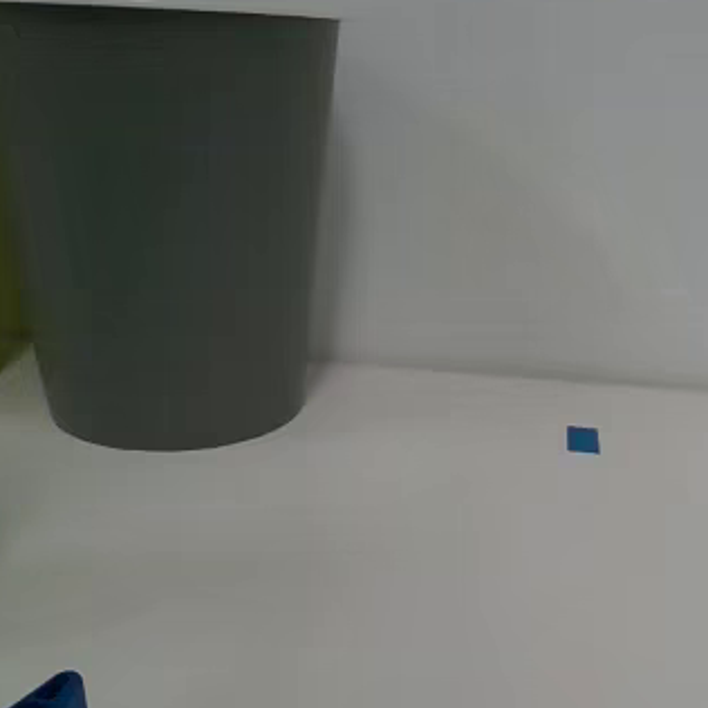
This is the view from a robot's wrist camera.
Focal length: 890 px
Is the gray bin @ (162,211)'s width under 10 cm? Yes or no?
No
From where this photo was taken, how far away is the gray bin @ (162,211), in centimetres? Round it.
Estimated at 43 cm.
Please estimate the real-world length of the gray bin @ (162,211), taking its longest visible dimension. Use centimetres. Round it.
23 cm or so.
